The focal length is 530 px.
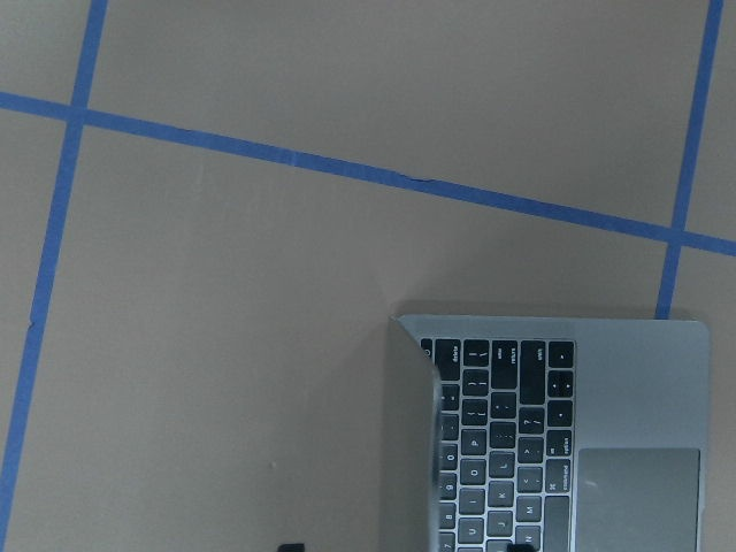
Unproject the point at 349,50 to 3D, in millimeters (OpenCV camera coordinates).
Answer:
(-12, -146, 341)

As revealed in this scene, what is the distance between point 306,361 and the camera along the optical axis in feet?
1.115

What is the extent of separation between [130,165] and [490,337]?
0.253 meters

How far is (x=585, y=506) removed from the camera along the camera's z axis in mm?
353

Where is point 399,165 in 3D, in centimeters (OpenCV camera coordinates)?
(2.0, -7.3, 34.5)

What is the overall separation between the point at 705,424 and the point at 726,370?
40 mm

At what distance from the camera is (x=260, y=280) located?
337 millimetres

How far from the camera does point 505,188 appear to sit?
350mm

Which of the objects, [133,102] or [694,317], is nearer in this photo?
[133,102]

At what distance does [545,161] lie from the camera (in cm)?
35.2

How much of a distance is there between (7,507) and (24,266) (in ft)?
0.489

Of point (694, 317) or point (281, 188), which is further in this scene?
point (694, 317)

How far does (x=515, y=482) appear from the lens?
35.0cm

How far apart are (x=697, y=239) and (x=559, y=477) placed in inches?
7.27

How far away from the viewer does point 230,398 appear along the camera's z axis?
1.103 ft

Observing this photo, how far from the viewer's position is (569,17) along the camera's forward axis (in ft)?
1.158

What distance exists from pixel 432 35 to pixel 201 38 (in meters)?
0.147

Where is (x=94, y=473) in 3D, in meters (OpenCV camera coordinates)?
(-0.169, 0.121, 0.330)

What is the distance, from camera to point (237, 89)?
0.336 m

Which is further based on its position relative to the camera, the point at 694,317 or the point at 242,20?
the point at 694,317

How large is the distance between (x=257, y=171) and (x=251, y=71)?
0.207ft
